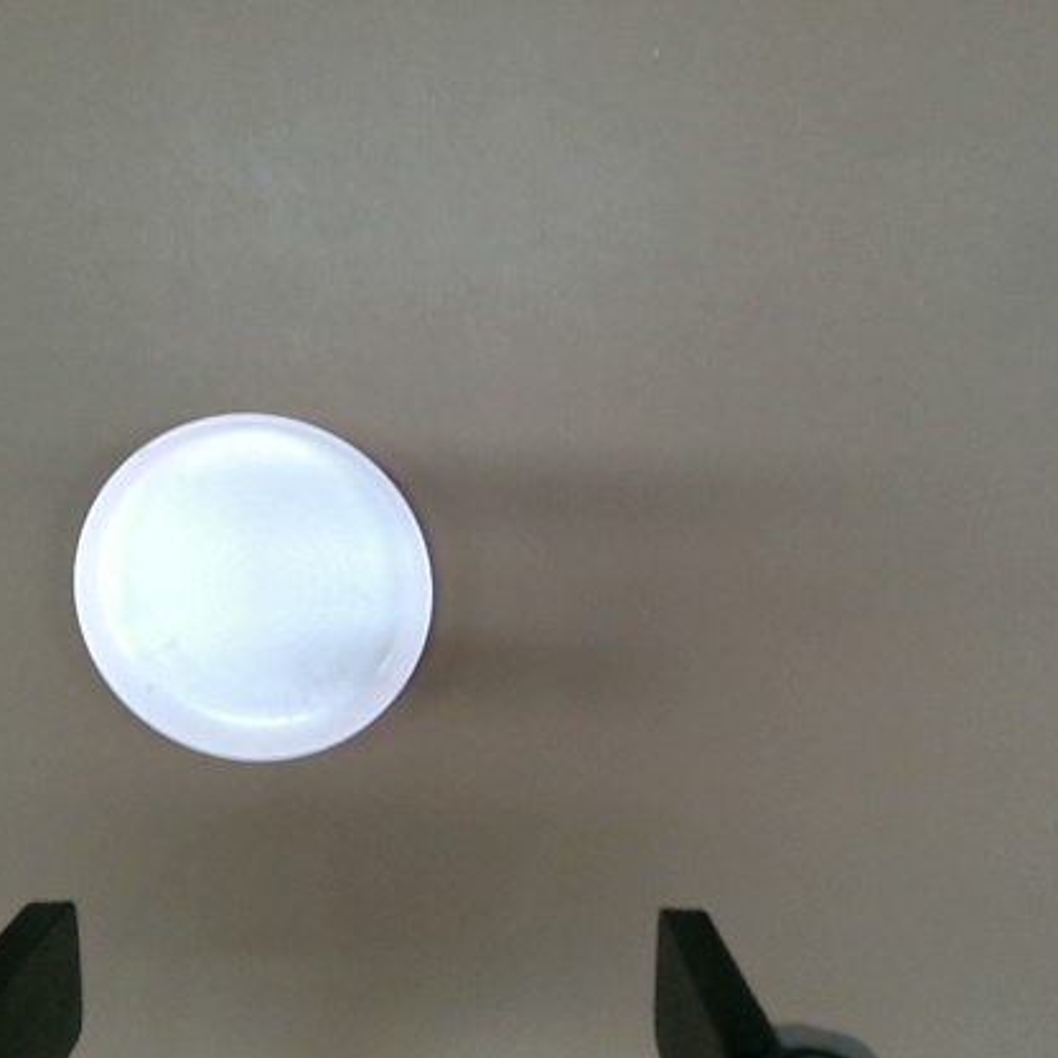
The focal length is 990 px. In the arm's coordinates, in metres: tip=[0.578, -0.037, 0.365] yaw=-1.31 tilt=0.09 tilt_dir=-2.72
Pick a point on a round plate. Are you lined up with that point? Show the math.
Round plate: at (250, 568)
Where the gripper would land: (403, 548)
Gap right in the picture ≈ -0.081 m
Gap up in the picture ≈ -0.012 m
Picture right, in the arm's axes = (cos(yaw), sin(yaw)) = (cos(-1.31), sin(-1.31)) = (0.258, -0.966)
Picture up, in the arm's axes = (-sin(yaw), cos(yaw)) = (0.966, 0.258)
Move = gap right * picture right + gap up * picture up = -0.081 * (0.258, -0.966) + (-0.012) * (0.966, 0.258) = (-0.032, 0.075) m
New position = tip + move = (0.578, -0.037) + (-0.032, 0.075) = (0.546, 0.038) m
Length of the move = sqrt((-0.032)^2 + 0.075^2) = 0.082 m
Lined up (within 0.02 m)? 0.082 >= 0.02, so no
